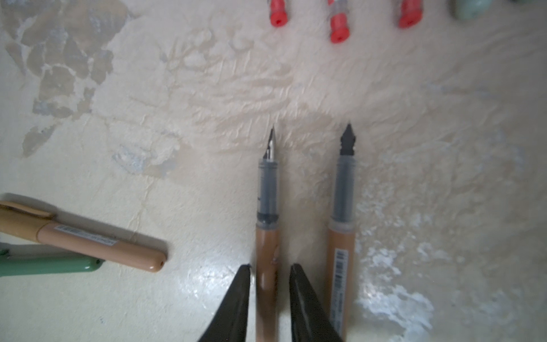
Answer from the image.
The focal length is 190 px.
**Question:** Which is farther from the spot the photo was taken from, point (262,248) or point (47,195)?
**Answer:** Point (47,195) is the more distant one.

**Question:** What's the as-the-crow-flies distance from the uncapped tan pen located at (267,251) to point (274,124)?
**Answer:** Somewhere around 58 mm.

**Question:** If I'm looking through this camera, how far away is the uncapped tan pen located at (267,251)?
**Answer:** Looks like 91 mm.

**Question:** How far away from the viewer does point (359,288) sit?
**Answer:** The camera is 93 mm from point (359,288).

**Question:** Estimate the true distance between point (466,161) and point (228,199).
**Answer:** That's roughly 110 mm.

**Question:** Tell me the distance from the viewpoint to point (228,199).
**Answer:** Roughly 104 mm from the viewpoint.

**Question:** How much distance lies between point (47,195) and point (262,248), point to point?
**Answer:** My estimate is 151 mm.

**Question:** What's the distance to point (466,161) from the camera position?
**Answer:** 82 mm from the camera.

